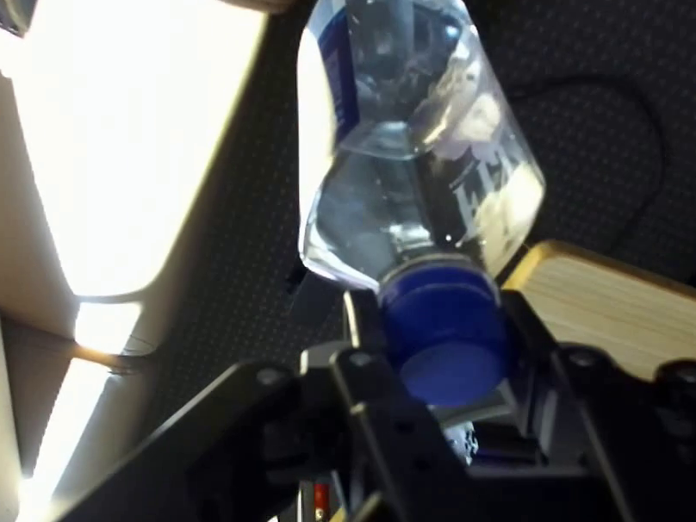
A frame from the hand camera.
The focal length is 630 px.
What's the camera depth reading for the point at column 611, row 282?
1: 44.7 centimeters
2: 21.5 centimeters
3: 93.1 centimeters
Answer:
1
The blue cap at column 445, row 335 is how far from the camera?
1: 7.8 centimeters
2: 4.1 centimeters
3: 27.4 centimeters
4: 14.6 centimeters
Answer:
4
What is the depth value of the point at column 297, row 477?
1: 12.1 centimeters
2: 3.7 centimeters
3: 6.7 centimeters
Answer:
1
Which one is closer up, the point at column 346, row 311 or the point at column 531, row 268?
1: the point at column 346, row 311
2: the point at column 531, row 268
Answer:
1
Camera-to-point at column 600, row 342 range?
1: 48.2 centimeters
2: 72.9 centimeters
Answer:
1
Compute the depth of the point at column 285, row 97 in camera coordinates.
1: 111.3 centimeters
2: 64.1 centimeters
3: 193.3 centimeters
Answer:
1
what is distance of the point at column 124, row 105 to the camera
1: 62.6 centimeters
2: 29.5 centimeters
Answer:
1
